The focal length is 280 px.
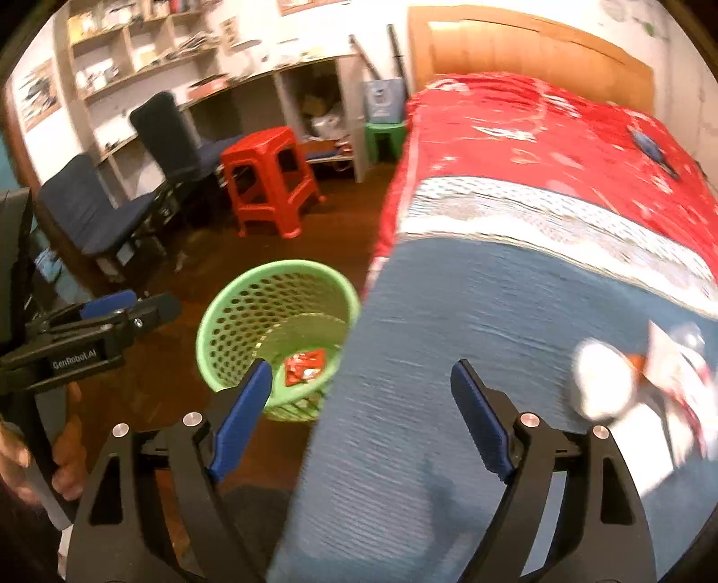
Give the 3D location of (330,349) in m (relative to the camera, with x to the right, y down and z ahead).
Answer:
(-0.070, 0.135, 0.612)

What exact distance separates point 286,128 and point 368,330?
3.918 feet

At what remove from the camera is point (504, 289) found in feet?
0.810

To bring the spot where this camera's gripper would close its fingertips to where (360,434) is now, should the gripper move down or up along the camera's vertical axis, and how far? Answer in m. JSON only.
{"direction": "down", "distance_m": 0.071}

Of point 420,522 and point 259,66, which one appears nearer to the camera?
point 420,522

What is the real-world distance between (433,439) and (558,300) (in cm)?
18.4

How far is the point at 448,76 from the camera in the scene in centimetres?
104.9

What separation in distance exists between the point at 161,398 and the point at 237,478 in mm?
458

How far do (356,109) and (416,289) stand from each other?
1455 mm

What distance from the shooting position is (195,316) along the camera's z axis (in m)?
1.006

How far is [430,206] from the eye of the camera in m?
0.395

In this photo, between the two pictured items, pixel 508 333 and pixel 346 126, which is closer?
pixel 508 333

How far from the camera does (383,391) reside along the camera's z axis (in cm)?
20.8

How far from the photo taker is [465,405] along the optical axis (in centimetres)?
9.6

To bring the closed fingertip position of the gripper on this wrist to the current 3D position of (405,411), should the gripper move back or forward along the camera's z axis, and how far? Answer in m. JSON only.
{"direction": "forward", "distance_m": 0.061}

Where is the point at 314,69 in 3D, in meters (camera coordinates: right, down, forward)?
(-0.306, -1.441, 1.369)

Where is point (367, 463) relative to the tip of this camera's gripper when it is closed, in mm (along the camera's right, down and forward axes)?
(3, 85, 37)

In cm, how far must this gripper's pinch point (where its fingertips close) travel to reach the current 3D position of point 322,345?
50.4

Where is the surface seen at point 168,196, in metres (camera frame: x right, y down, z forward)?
(-1.187, -0.573, 1.320)

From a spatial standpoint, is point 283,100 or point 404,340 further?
point 283,100

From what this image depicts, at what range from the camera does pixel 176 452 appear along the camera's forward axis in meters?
0.054

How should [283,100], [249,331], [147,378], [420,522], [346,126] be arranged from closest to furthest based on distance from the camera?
[420,522] → [249,331] → [147,378] → [283,100] → [346,126]

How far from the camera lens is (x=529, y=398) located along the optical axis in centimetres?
17.0

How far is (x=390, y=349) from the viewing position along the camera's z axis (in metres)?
0.237

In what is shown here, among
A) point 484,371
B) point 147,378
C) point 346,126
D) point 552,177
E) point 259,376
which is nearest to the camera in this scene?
point 259,376

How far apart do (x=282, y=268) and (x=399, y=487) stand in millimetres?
412

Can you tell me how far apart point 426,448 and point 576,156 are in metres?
0.734
